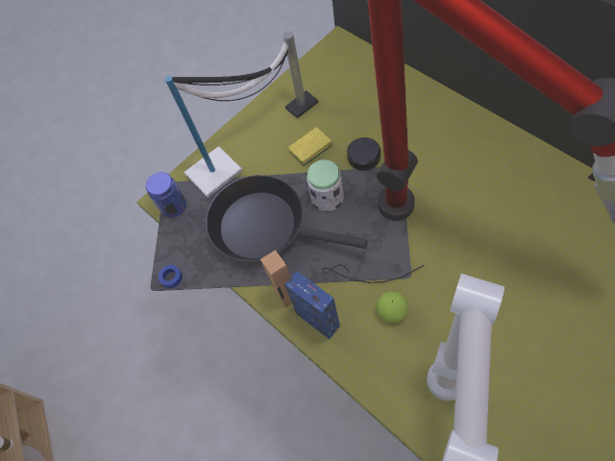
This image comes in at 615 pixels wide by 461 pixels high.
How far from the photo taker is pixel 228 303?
234.3 cm

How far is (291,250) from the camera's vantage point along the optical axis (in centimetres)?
136.3

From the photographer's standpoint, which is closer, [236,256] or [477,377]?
[477,377]

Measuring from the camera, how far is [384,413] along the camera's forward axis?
1.163 metres

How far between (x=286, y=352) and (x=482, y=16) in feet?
5.451

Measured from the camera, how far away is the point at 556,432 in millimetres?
1107

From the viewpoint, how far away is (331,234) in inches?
51.26

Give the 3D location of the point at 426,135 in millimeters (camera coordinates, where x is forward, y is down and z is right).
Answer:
(1474, -247, 310)

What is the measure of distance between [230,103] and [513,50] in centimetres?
221.1

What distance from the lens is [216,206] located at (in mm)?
1411

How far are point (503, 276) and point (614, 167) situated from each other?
448 mm

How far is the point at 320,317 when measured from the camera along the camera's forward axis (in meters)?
1.135

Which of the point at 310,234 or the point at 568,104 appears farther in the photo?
the point at 310,234

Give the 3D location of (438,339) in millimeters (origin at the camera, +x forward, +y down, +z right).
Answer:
(1221, 236, 284)

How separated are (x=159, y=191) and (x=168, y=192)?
0.89 inches

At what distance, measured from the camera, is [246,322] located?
90.36 inches
